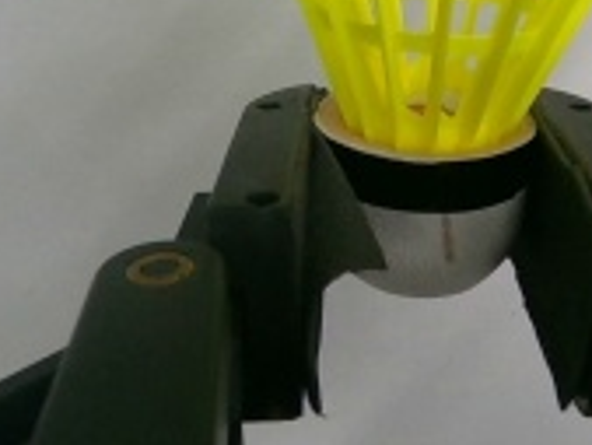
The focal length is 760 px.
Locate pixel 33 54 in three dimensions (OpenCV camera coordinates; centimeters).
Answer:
(-4.7, -3.0, 14.2)

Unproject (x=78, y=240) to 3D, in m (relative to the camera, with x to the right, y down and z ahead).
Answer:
(-0.041, 0.003, 0.150)

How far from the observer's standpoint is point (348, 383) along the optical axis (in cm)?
16.5

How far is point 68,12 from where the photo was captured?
0.142 m

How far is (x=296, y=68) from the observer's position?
0.149m

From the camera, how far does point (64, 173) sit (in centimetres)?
14.7

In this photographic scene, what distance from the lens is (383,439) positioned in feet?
0.553

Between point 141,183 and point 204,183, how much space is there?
0.039ft

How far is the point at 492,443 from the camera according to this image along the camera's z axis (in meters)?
0.173

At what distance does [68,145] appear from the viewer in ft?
0.480

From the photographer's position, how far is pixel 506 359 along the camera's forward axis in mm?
169

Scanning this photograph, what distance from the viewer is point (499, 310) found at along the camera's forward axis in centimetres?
16.7

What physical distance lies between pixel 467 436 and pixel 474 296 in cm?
3.3

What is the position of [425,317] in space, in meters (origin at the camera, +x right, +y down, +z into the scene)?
(0.029, 0.021, 0.164)

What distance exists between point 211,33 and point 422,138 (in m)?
0.081
